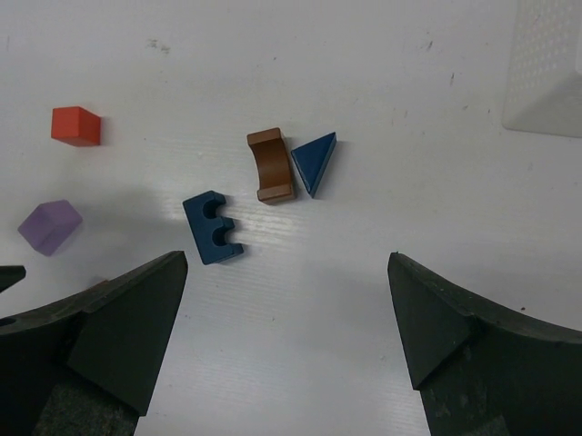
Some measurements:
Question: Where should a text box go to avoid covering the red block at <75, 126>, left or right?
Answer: right

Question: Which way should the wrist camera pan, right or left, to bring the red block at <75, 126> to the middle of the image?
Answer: left

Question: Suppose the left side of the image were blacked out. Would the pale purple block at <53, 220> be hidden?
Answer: yes

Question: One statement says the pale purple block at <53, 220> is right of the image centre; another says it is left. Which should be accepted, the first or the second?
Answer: the second

